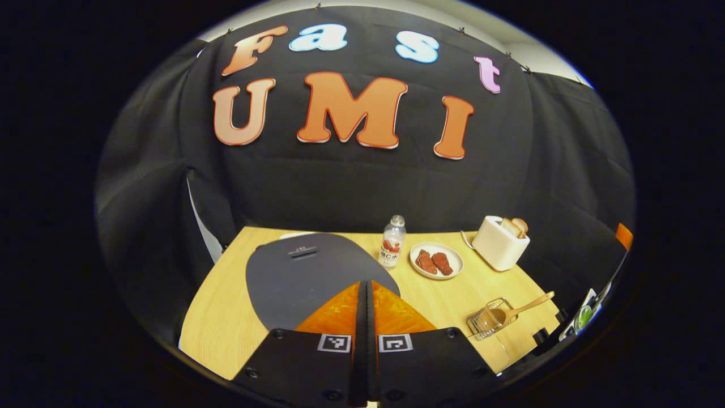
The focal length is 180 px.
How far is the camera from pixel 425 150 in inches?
24.90

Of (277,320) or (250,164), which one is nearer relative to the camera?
(277,320)

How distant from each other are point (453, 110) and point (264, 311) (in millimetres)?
846

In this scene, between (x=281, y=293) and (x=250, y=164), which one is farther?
(x=250, y=164)

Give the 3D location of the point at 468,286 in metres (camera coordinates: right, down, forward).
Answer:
(0.336, 0.291, 0.453)

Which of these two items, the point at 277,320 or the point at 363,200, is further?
the point at 363,200

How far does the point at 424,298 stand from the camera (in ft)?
1.360

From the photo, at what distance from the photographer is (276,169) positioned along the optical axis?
0.621m

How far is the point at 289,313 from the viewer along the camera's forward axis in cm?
16.9

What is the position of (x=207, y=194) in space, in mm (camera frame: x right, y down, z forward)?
(-784, -64, 665)

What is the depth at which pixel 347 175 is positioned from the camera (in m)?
0.651

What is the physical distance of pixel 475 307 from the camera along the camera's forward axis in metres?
0.360

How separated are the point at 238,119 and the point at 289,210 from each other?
48.2cm

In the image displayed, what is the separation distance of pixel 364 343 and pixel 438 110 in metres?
0.750

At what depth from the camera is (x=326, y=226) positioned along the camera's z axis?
74.7 centimetres

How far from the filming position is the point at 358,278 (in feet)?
0.798

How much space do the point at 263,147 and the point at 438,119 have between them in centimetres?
66.9

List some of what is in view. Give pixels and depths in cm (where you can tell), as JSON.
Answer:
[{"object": "small bottle", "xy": [391, 241], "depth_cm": 48.2}, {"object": "wire chopstick holder", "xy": [486, 320]}, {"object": "wooden spoon", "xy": [529, 306]}, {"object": "rice cooker", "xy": [300, 277], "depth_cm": 23.0}, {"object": "wooden table", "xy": [221, 328]}, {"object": "white toaster", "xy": [501, 243], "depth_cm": 50.6}]
